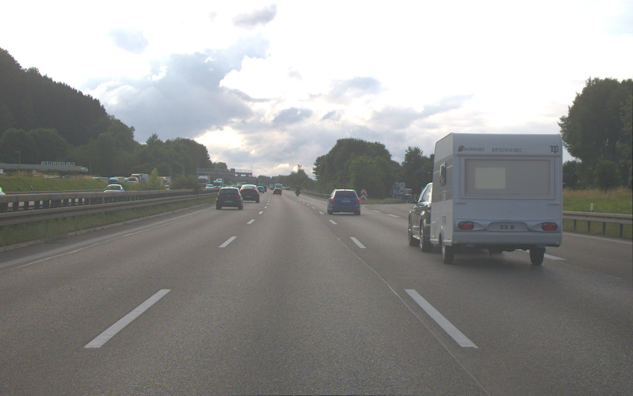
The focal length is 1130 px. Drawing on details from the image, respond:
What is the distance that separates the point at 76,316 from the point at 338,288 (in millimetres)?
4961

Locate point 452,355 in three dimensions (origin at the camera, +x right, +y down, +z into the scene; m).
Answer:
(1.26, 1.46, 10.27)

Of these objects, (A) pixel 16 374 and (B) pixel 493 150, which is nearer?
(A) pixel 16 374

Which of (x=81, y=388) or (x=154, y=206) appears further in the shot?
(x=154, y=206)

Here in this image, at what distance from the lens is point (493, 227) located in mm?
19359

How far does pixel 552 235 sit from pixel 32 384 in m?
12.5

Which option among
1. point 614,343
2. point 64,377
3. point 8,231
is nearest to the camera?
point 64,377

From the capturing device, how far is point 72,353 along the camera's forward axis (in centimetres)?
1027

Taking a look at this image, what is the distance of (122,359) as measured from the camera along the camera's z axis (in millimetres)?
9951

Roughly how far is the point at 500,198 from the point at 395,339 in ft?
28.3

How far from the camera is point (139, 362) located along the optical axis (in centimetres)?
984

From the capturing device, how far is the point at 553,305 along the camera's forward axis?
1465 centimetres

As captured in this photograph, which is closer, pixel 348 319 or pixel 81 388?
pixel 81 388

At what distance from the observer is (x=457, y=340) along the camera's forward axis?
11241 millimetres

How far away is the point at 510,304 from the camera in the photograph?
14.8m

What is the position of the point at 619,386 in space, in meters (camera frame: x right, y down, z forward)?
(2.38, 1.49, 8.81)

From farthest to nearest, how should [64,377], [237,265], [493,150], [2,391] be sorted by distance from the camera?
1. [237,265]
2. [493,150]
3. [64,377]
4. [2,391]

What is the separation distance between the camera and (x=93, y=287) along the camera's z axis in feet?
55.0

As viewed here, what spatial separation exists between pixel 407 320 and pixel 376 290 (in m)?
3.70

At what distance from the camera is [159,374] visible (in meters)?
9.17

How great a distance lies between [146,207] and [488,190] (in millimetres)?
35536

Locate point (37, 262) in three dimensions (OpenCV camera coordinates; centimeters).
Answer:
(-542, 134, 2211)

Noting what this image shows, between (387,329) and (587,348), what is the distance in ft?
7.24
